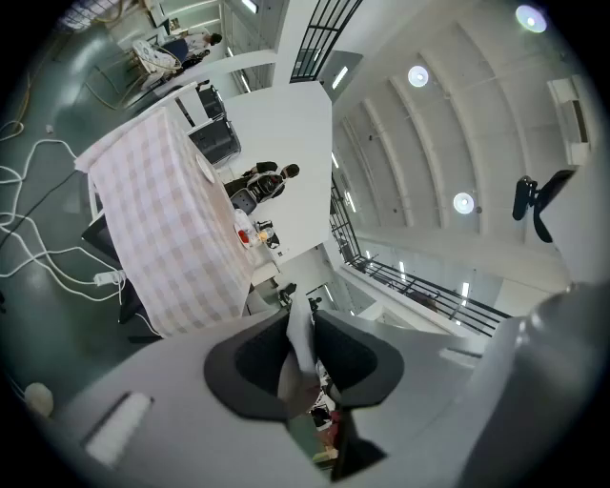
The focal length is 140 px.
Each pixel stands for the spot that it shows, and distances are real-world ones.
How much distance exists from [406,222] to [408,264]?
1.826 metres

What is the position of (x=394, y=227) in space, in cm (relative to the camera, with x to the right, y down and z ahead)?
(415.0, -67.8, 603.8)

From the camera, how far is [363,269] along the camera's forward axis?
16.825 ft

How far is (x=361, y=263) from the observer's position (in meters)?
5.347

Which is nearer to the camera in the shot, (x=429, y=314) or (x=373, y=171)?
(x=429, y=314)

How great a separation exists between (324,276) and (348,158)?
5.842 metres

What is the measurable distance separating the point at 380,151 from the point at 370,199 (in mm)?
2337

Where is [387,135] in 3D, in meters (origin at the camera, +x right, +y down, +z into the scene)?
(3.130, -4.025, 4.267)

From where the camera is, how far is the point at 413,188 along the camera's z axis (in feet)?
14.747

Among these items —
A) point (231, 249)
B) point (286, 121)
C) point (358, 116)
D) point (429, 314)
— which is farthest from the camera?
point (358, 116)

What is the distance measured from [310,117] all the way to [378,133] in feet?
10.731

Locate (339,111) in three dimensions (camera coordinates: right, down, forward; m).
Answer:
(1.484, -5.512, 4.767)

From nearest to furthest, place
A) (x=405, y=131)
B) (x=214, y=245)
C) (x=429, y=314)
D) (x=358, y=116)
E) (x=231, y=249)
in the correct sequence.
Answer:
1. (x=214, y=245)
2. (x=231, y=249)
3. (x=429, y=314)
4. (x=405, y=131)
5. (x=358, y=116)

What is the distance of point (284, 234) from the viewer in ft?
9.842

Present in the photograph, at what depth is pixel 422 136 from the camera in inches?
124.99

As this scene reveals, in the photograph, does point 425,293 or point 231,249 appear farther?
point 425,293

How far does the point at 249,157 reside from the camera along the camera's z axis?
97.76 inches

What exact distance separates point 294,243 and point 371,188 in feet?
16.642

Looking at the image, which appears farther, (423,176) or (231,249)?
(423,176)

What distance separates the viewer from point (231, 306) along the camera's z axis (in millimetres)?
364

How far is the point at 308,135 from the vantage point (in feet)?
9.189

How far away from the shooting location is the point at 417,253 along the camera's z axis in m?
4.526

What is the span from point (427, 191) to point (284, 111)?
5175 mm
